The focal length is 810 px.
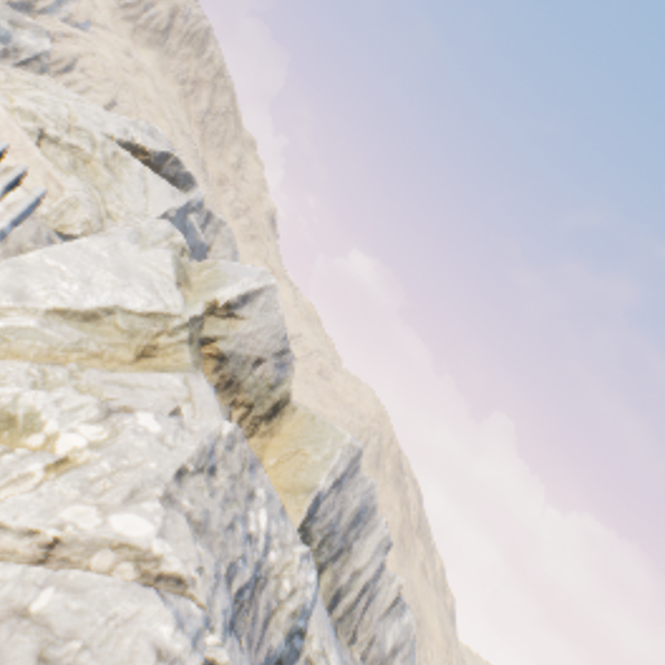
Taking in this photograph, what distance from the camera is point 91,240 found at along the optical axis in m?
27.7

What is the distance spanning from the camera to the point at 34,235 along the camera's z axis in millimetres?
28694

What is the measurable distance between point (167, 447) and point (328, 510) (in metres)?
11.3

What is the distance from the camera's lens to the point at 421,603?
76211 mm

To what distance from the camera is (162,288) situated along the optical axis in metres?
27.4

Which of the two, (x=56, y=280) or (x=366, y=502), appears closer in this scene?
(x=56, y=280)

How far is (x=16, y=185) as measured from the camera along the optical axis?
5.38 meters

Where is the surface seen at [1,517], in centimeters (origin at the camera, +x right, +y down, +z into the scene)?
(-528, 275, 1528)

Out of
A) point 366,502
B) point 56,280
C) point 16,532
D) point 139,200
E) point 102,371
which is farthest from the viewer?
point 139,200

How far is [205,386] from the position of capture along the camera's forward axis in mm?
25125

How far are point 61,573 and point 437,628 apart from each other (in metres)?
66.9

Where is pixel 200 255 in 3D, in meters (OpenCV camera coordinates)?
(-6.55, -4.27, 42.56)

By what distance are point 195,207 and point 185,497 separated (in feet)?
92.3

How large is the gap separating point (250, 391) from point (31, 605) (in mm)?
15248

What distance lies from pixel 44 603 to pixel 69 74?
61016 millimetres

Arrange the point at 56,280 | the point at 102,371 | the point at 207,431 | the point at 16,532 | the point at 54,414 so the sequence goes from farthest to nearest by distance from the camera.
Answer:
the point at 56,280
the point at 102,371
the point at 207,431
the point at 54,414
the point at 16,532

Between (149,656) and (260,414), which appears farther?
(260,414)

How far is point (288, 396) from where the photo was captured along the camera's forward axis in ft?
100

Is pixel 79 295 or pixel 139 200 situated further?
pixel 139 200

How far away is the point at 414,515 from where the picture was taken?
85035 millimetres

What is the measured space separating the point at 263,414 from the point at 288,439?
125 centimetres

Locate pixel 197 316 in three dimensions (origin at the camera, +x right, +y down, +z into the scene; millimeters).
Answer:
(-4168, -809, 27250)

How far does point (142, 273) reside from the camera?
2755 cm
